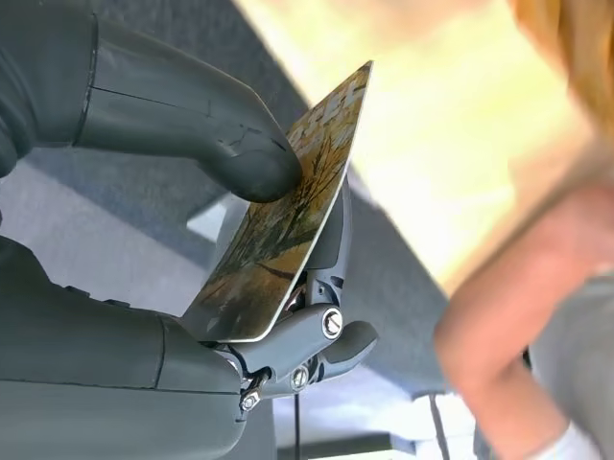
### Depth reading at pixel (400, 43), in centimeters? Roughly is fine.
24cm.

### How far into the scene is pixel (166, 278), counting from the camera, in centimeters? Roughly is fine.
191cm.

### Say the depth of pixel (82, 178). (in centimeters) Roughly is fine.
137cm.

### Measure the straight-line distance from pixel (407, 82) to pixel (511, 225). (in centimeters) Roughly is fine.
19cm.

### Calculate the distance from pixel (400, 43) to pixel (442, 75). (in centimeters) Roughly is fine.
4cm.

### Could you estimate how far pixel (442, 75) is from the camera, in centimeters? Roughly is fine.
26cm.

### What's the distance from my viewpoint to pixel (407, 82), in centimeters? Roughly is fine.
26cm.

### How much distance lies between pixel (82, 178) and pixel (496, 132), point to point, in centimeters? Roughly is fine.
140cm.

